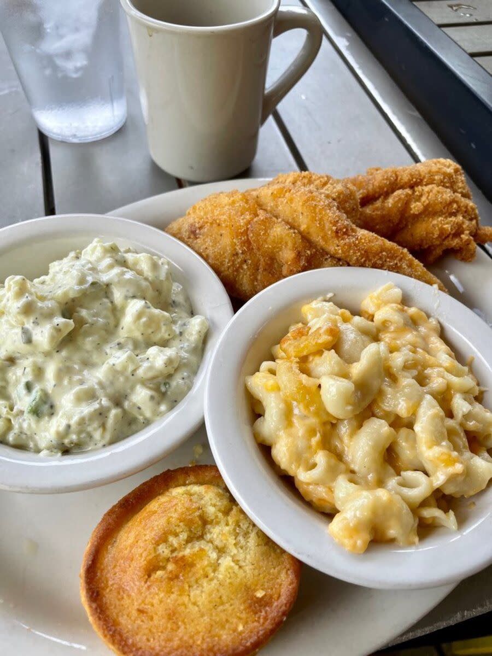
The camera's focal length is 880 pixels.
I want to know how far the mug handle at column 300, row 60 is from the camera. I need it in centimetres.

45.5

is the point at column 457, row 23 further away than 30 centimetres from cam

yes

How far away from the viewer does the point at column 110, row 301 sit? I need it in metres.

0.371

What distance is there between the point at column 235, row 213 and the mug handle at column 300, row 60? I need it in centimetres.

10.5

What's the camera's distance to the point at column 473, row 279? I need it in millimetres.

419

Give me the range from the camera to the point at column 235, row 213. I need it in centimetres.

40.5

